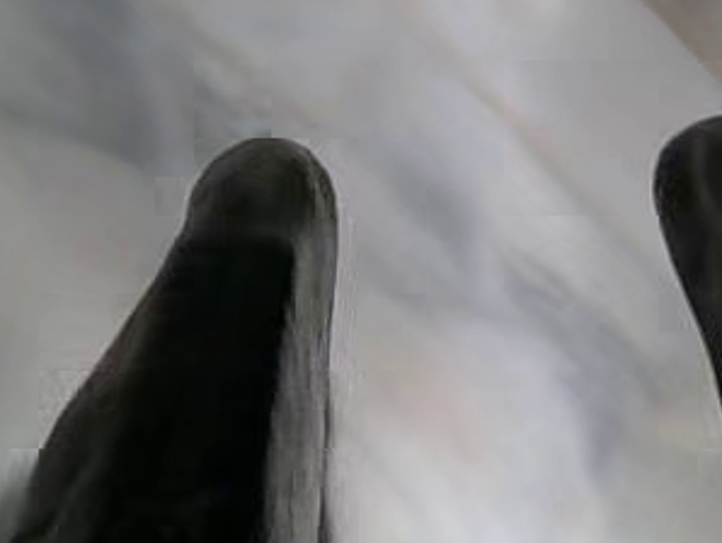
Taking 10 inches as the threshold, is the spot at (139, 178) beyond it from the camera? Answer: Yes.
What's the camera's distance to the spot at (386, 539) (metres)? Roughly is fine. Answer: 0.66 metres.
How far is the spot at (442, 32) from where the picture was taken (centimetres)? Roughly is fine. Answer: 65 centimetres.
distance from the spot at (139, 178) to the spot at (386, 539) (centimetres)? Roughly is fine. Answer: 29 centimetres.
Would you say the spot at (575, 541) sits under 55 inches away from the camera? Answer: Yes.
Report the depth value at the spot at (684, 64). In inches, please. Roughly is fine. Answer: 25 inches.
